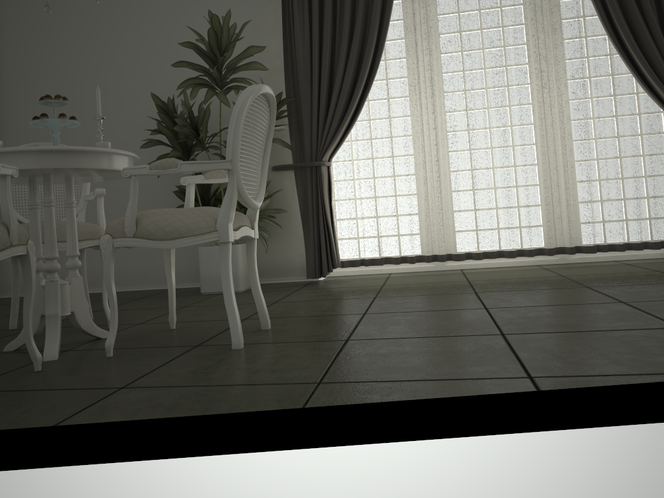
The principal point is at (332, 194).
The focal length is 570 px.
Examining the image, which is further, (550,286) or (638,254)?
(638,254)

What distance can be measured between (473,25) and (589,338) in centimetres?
321

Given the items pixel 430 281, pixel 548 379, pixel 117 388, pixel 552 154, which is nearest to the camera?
pixel 548 379

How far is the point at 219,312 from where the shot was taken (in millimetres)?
3231

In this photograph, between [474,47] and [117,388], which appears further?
[474,47]

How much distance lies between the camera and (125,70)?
5094mm

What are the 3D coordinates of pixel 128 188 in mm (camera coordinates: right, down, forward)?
(-1792, -57, 5046)

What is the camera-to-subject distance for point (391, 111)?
4.61m

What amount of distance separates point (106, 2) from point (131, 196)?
3623 millimetres

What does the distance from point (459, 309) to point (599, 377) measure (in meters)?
1.25

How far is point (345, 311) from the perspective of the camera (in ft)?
9.69

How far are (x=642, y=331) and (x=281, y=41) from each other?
3.68 meters

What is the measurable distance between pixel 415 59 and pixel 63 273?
11.8 feet

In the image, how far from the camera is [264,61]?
16.0ft

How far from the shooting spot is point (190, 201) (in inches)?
109

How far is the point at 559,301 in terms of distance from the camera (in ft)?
9.13

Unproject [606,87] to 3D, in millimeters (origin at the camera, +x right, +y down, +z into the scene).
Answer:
(2089, -814, 4355)

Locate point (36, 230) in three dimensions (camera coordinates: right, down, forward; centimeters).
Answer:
(-129, 16, 250)

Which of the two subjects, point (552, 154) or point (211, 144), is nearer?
point (552, 154)

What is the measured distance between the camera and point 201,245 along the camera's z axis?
193 inches

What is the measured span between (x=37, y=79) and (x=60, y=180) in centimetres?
310

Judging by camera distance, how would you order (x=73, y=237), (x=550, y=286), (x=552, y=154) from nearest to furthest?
(x=73, y=237), (x=550, y=286), (x=552, y=154)

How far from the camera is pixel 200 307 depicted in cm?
355
